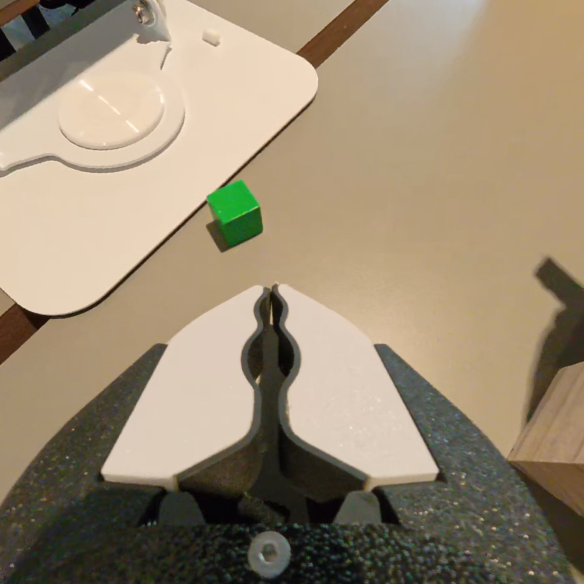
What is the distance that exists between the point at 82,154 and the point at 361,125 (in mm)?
164

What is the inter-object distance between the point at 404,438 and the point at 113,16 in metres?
0.331

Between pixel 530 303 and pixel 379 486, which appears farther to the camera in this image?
pixel 530 303

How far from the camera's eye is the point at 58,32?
25.4cm

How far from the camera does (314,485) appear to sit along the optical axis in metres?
0.068

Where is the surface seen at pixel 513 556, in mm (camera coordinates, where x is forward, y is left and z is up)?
(53, -34, -41)

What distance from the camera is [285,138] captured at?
0.219m

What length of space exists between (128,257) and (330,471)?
0.152 meters

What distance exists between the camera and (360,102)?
9.20 inches

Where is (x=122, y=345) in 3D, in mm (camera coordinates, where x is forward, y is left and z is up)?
(158, 80, -26)

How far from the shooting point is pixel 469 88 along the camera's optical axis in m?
0.242

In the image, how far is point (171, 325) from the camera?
0.163 metres

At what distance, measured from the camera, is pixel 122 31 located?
24.8 cm

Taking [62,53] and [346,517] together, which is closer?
[346,517]

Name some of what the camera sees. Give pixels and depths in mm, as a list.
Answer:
- small green cube (234,215): 168 mm

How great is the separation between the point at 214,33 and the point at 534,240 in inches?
9.31

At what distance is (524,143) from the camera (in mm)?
222
